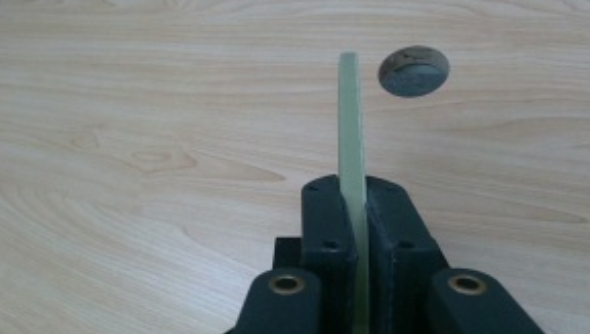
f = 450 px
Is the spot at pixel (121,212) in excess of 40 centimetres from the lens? No
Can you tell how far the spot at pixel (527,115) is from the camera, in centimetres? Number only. 27.0
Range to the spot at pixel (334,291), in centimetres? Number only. 7.7
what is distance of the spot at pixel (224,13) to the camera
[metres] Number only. 0.420
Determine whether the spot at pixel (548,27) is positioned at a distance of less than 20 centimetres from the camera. No
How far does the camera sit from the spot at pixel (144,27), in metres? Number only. 0.445
